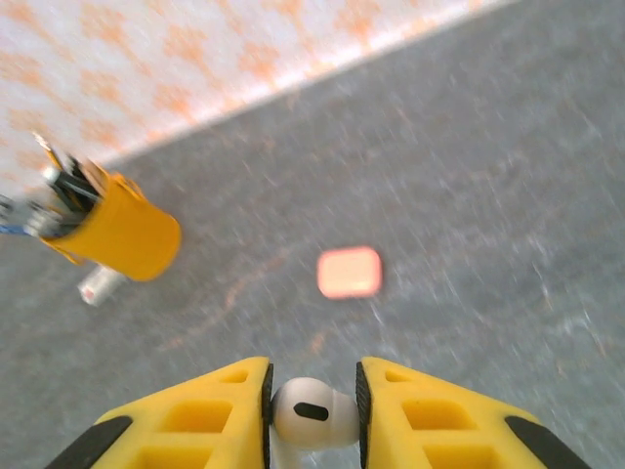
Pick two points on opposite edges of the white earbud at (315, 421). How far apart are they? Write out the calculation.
Actual size ≈ 1.5 cm
Opposite edges: (312, 378), (318, 449)
Size in the image = √((318 - 312)² + (449 - 378)²) = 71 px
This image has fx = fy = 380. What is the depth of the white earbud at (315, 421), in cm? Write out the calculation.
Depth = focal length × actual size / size in the image = 380 × 1.5 / 71 = 8.0 cm
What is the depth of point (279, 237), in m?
0.42
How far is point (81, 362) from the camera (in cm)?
45.0
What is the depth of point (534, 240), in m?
0.32
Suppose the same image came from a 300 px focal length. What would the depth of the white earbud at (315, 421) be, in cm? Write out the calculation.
Depth = focal length × actual size / size in the image = 300 × 1.5 / 71 = 6.3 cm
